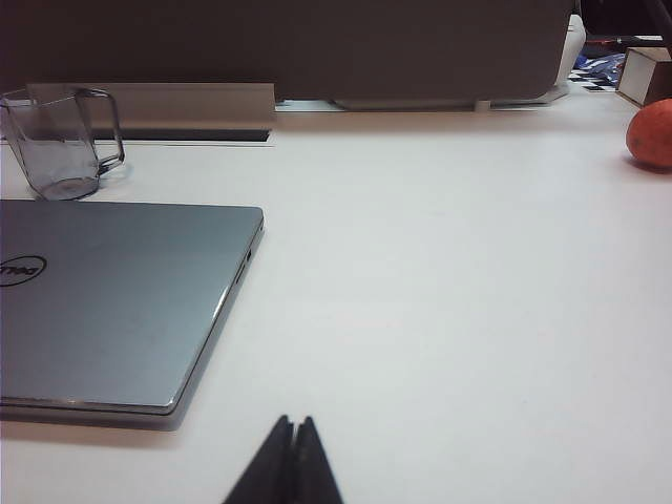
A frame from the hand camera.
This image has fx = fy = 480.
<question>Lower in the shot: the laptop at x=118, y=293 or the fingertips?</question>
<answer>the fingertips</answer>
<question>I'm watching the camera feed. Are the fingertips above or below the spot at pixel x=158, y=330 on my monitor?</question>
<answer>below</answer>
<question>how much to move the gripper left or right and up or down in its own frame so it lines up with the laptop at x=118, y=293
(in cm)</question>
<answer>left by 15.2 centimetres; down by 11.9 centimetres</answer>
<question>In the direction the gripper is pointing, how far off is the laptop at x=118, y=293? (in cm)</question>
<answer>20.5 centimetres</answer>
